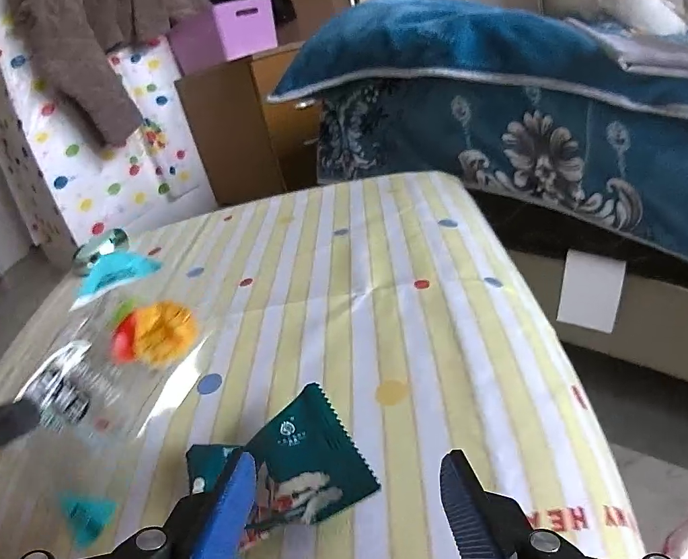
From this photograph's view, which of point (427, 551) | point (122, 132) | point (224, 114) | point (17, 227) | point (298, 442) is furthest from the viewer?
point (17, 227)

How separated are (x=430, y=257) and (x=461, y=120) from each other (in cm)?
26.7

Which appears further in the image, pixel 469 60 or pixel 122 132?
pixel 122 132

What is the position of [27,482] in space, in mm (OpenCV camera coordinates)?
(-187, 107, 168)

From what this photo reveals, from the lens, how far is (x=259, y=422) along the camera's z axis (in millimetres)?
179

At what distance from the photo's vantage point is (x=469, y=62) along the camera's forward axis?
383mm

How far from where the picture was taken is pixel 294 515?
0.12m

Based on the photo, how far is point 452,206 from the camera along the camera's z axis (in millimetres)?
346

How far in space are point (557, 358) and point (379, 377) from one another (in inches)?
3.95

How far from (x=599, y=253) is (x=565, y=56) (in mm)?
240

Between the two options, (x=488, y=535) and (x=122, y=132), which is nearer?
(x=488, y=535)

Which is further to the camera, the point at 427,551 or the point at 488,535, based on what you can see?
the point at 427,551

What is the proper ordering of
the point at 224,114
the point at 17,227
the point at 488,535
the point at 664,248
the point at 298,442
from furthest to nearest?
the point at 17,227 > the point at 224,114 > the point at 664,248 > the point at 298,442 > the point at 488,535

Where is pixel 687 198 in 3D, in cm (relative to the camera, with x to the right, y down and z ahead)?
(35.3, -10.6, 31.9)

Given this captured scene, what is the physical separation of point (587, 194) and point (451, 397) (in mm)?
359

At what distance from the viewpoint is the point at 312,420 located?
0.15 m

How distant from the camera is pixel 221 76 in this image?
1.28m

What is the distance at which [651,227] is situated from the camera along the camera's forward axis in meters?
0.37

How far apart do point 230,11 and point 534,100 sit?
123.5 cm

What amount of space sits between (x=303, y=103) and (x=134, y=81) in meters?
0.65

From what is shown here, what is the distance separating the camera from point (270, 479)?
0.13 metres

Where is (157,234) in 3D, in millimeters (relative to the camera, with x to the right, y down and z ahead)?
(-205, -56, 426)

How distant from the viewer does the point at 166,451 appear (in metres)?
0.17
